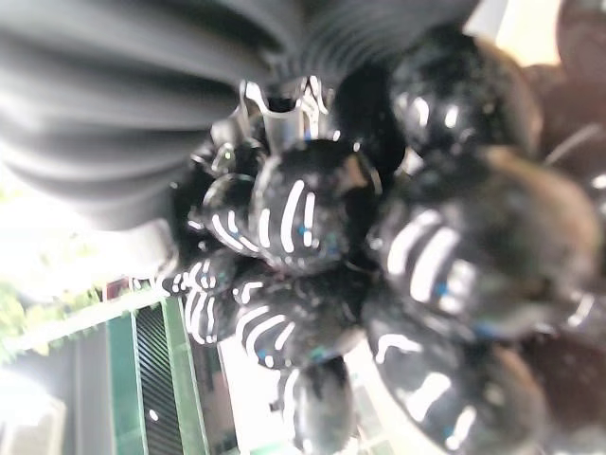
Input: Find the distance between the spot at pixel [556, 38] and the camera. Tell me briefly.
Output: Close to 71 millimetres.
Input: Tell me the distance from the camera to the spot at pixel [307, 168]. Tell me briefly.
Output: Maybe 63 millimetres.
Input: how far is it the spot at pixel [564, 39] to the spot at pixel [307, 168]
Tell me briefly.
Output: It's about 70 millimetres.
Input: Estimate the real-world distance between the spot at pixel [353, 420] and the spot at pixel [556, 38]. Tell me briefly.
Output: About 111 millimetres apart.
